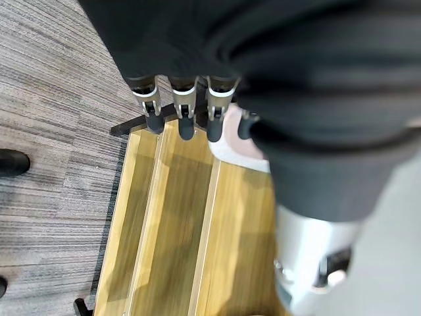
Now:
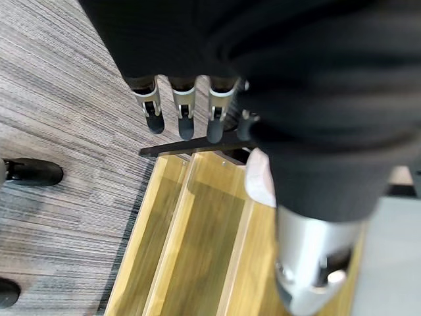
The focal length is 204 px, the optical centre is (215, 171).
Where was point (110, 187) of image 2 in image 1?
[84, 170]
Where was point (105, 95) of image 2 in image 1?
[62, 72]
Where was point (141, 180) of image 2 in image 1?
[117, 160]
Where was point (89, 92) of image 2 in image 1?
[44, 69]
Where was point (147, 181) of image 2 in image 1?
[122, 160]
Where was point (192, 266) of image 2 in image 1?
[176, 236]
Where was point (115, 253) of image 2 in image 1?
[100, 235]
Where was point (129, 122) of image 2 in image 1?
[94, 100]
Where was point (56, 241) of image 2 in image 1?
[35, 230]
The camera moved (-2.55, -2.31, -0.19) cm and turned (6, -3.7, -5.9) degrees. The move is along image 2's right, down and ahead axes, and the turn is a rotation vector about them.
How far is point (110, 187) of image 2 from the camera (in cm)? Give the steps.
Same point in image 1: (84, 170)
Lens distortion: small
With the camera's turn undone = (84, 170) rotated by (-6, 3.7, 5.9) degrees = (101, 179)
Parallax in x = 101 - 110 = -9 px, too small to triangulate
Depth by eye ≈ 60.3 cm
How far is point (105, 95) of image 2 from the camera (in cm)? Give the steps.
Same point in image 1: (62, 72)
Lens distortion: small
With the camera's turn undone = (62, 72) rotated by (-6, 3.7, 5.9) degrees = (97, 88)
Parallax in x = 97 - 105 = -8 px, too small to triangulate
Depth by eye ≈ 58.5 cm
